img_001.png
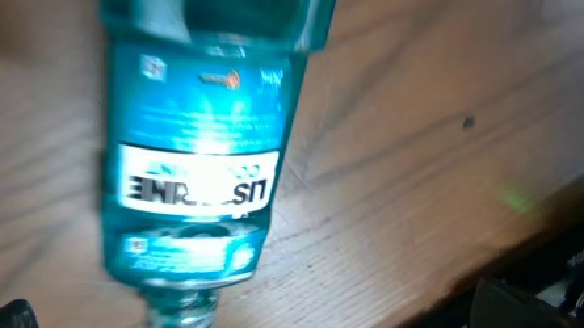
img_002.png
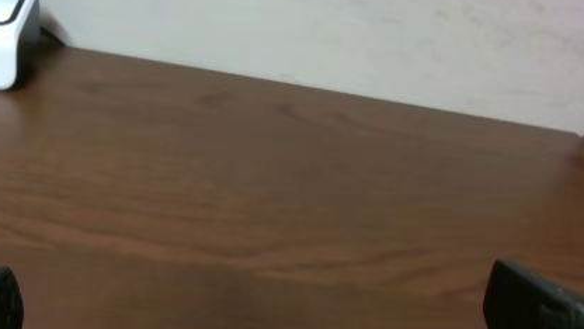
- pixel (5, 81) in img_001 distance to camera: 0.148 meters
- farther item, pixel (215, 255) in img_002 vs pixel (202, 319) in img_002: pixel (215, 255) in img_002
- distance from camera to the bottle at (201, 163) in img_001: 0.150 meters
